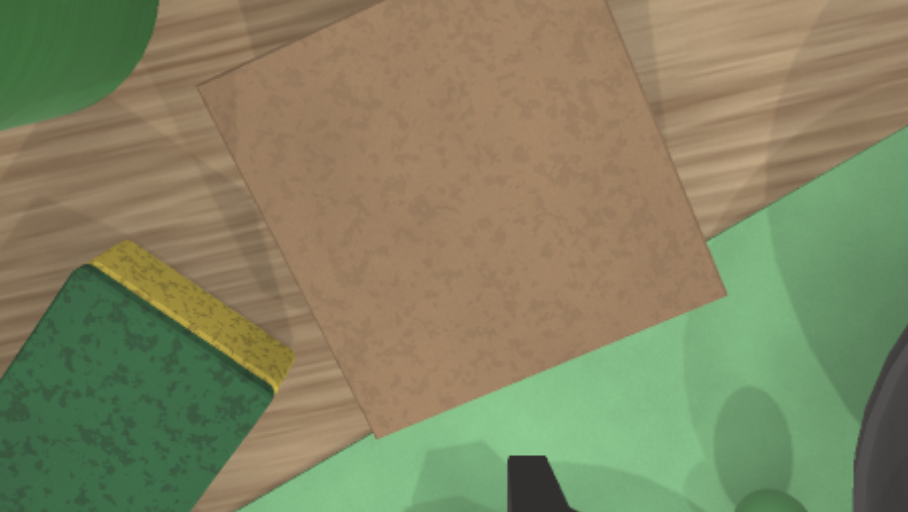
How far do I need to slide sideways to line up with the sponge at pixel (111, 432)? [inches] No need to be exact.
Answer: Just about 3 in left.
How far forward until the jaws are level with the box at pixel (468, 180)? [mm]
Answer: 83 mm or so.
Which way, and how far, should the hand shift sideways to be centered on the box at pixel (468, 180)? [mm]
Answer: Maybe 32 mm right.
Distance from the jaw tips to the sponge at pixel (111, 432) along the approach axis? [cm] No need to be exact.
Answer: 11 cm forward.
